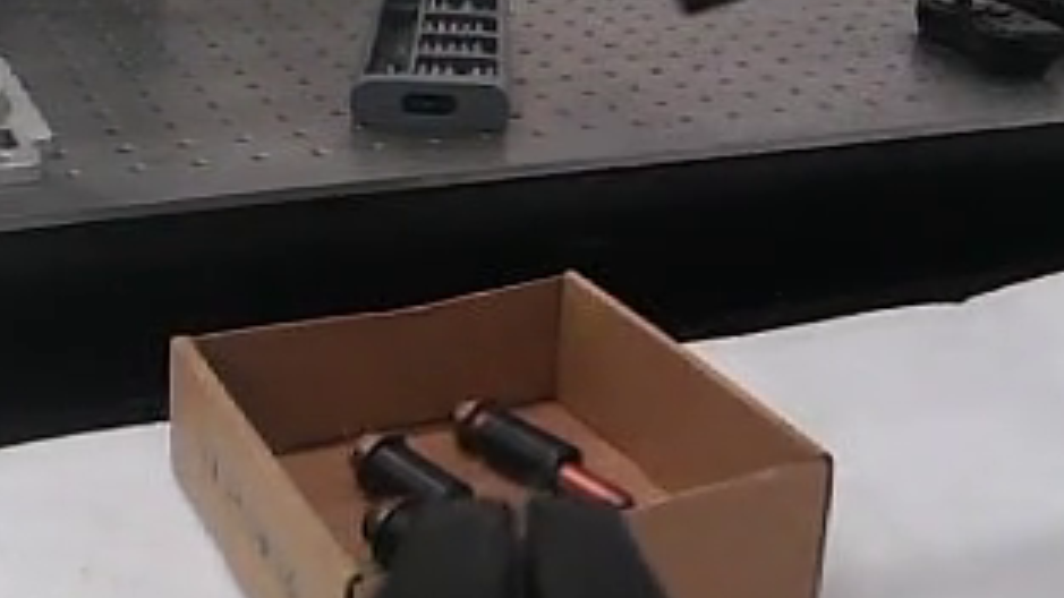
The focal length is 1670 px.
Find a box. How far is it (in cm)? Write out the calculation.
Location: (708, 548)
Edge pixels: (193, 506), (812, 439)
Span in pixels = √((812 - 193)² + (506 - 439)²) = 623 px
True span ≈ 17.9 cm
Depth = focal length × true span / span in pixels = 1670 × 17.9 / 623 = 48.0 cm
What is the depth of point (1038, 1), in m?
0.89
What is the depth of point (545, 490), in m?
0.51
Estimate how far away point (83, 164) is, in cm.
62.8
